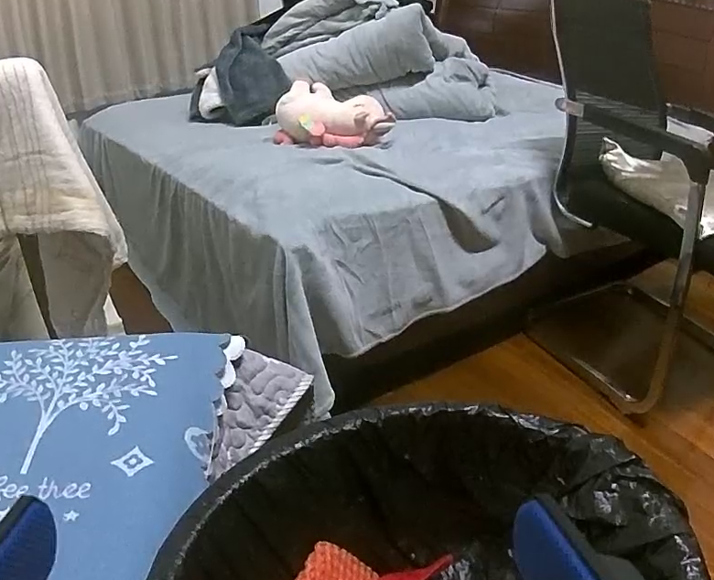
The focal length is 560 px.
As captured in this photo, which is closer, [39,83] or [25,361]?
[25,361]

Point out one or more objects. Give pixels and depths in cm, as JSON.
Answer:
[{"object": "bin", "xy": [191, 573], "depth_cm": 29.7}]

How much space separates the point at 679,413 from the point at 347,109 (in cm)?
106.6

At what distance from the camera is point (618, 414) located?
45.72 inches

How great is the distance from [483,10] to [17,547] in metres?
3.150

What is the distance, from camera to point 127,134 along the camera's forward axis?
5.531 feet

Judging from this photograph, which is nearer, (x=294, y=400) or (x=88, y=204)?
(x=294, y=400)

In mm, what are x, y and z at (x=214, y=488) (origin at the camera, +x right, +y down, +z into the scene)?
(-94, 133, 352)

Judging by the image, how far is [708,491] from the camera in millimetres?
949

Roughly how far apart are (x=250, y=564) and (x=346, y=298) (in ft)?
2.266

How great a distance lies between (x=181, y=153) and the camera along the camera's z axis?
4.552 ft

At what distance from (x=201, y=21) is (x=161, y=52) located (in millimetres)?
275

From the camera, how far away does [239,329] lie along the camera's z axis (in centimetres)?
113.6

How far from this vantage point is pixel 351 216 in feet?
3.246

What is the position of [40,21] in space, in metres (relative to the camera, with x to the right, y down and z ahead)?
(-1.412, -1.308, 2.105)

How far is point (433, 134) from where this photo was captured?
1.424 m

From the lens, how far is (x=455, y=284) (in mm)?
1182

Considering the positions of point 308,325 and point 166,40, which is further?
point 166,40
